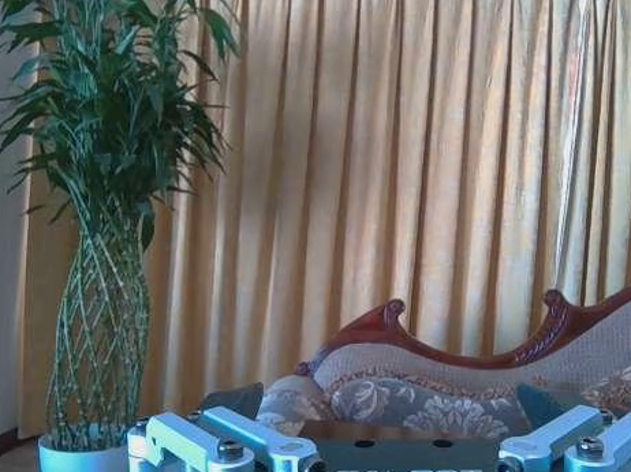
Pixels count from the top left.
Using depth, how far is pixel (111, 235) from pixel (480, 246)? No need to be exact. 1.5 m
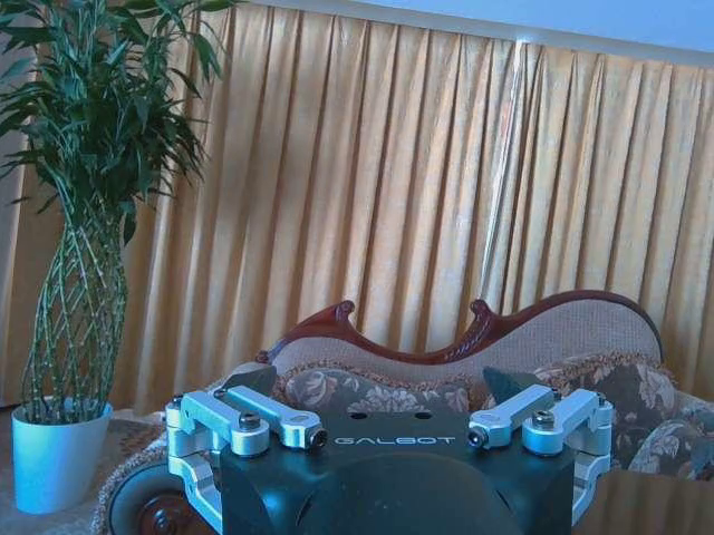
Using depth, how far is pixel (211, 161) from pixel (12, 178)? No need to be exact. 1.0 m
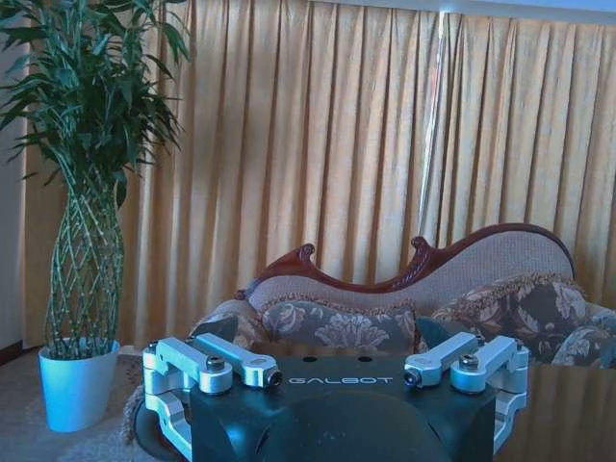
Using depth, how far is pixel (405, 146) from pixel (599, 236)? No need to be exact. 1.4 m
